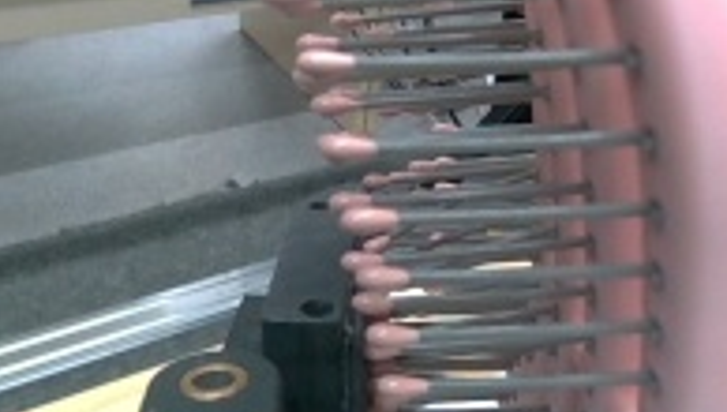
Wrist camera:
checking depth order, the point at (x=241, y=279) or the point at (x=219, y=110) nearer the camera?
the point at (x=241, y=279)
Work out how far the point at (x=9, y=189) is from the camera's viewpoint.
about 1.49 m
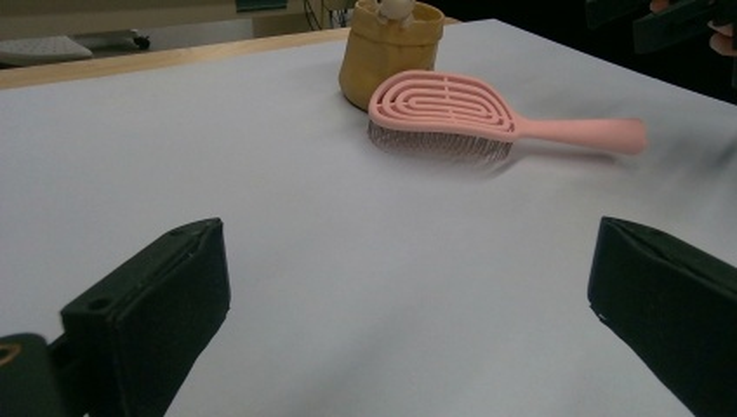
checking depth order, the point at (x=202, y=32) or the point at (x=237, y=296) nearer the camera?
the point at (x=237, y=296)
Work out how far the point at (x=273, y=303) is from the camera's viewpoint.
about 0.18 m
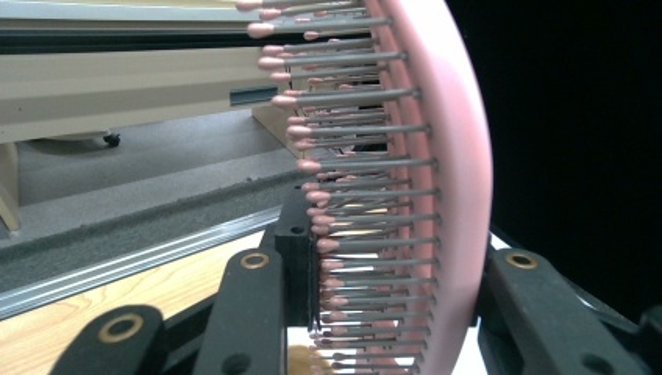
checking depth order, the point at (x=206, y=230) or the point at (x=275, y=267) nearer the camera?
the point at (x=275, y=267)
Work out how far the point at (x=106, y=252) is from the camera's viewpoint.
about 1.16 m
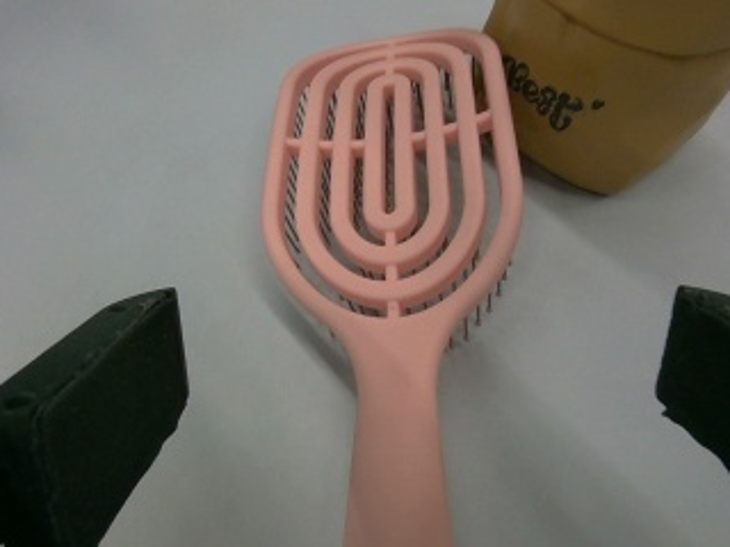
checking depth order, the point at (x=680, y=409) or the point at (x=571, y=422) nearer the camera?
the point at (x=680, y=409)
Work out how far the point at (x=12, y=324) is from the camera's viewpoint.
about 0.16 m
